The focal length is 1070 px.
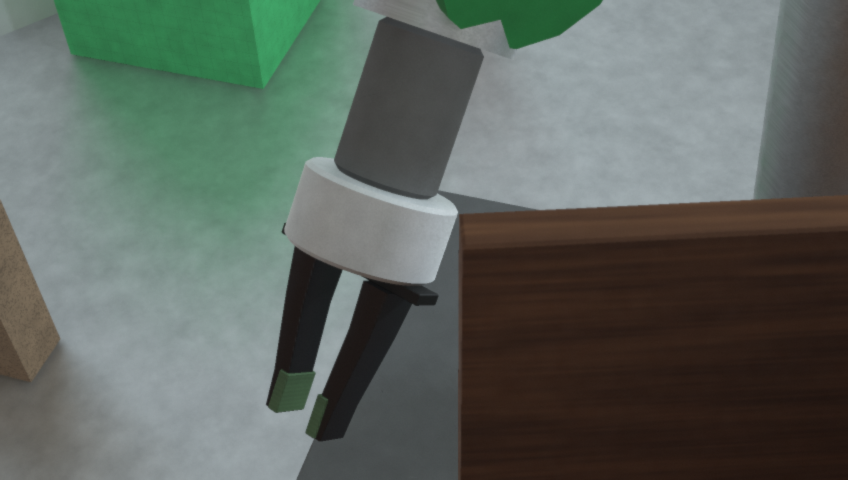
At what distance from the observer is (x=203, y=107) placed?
2497 millimetres

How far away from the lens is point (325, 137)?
2414 millimetres

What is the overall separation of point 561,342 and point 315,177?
203mm

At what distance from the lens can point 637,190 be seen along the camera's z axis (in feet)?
7.464

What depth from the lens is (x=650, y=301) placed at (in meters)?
0.315

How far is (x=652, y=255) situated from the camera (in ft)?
0.986

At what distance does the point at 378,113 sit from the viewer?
492mm

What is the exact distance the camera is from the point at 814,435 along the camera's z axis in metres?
0.373

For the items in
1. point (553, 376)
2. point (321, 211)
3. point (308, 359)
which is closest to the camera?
point (553, 376)

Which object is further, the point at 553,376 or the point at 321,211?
the point at 321,211

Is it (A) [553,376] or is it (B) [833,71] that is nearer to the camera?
(A) [553,376]

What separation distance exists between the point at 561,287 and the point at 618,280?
0.054ft

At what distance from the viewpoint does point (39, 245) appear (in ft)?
7.217

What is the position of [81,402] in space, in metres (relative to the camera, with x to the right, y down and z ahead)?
(-0.618, 0.293, 1.927)

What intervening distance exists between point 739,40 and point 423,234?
2.326 m

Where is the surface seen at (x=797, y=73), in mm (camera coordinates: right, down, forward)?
(190, -84, 542)

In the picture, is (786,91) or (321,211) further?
(786,91)

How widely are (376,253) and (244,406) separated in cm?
148.4

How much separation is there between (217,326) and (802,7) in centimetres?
165.6

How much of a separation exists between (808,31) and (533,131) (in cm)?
190.1

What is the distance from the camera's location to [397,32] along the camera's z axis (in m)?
0.487

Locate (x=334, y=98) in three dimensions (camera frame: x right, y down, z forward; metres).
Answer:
(-0.210, -0.333, 2.510)

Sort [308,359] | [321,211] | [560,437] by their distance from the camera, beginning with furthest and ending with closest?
[308,359]
[321,211]
[560,437]
